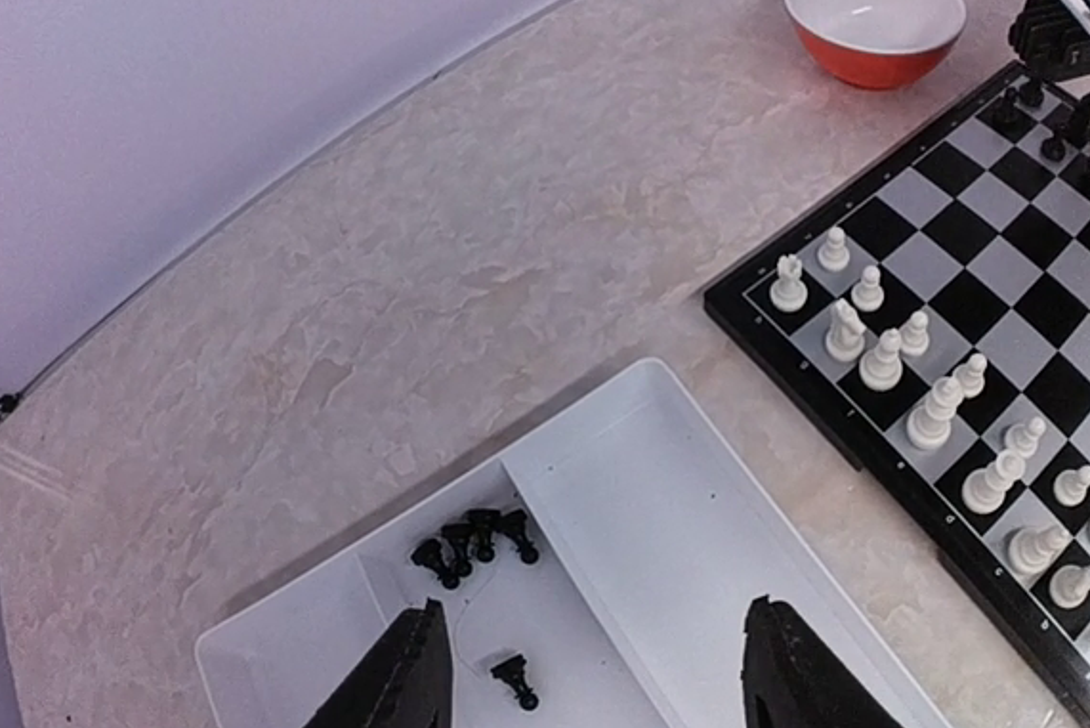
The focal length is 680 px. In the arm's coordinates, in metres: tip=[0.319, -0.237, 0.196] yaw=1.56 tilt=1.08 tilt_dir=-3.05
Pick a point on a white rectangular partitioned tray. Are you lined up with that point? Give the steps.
White rectangular partitioned tray: at (657, 532)
Going straight down, the gripper lands at: (685, 683)
Gap right in the picture ≈ -0.008 m
Gap up in the picture ≈ 0.068 m
Picture right, in the arm's axes = (cos(yaw), sin(yaw)) = (cos(1.56), sin(1.56)) = (0.011, 1.000)
Picture up, in the arm's axes = (-sin(yaw), cos(yaw)) = (-1.000, 0.011)
Move = gap right · picture right + gap up · picture up = -0.008 · (0.011, 1.000) + 0.068 · (-1.000, 0.011) = (-0.068, -0.007) m
Goal = tip + move = (0.319, -0.237) + (-0.068, -0.007) = (0.251, -0.244) m
Length of the move = √((-0.068)² + (-0.007)²) = 0.068 m
Lined up (within 0.02 m)? 0.068 ≥ 0.02, so no
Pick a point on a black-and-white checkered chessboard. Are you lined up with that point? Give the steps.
Black-and-white checkered chessboard: at (1039, 268)
Going straight down, the gripper lands at: (685, 683)
Gap right in the picture ≈ 0.200 m
Gap up in the picture ≈ 0.163 m
Picture right, in the arm's axes = (cos(yaw), sin(yaw)) = (cos(1.56), sin(1.56)) = (0.011, 1.000)
Picture up, in the arm's axes = (-sin(yaw), cos(yaw)) = (-1.000, 0.011)
Move = gap right · picture right + gap up · picture up = 0.200 · (0.011, 1.000) + 0.163 · (-1.000, 0.011) = (-0.161, 0.202) m
Goal = tip + move = (0.319, -0.237) + (-0.161, 0.202) = (0.158, -0.035) m
Length of the move = √((-0.161)² + 0.202²) = 0.258 m
Lined up (within 0.02 m)? 0.258 ≥ 0.02, so no
